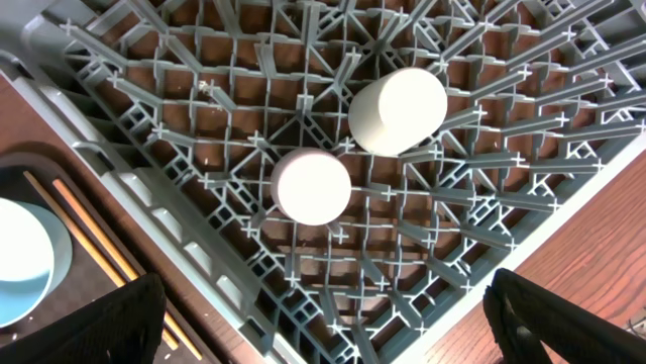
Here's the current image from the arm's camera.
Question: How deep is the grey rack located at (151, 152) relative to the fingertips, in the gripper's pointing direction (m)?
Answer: About 0.246 m

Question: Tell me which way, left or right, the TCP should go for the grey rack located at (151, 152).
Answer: Left

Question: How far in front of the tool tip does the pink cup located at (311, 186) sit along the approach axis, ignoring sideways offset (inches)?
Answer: About 6.1 in

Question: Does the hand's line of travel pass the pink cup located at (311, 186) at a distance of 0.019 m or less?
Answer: No

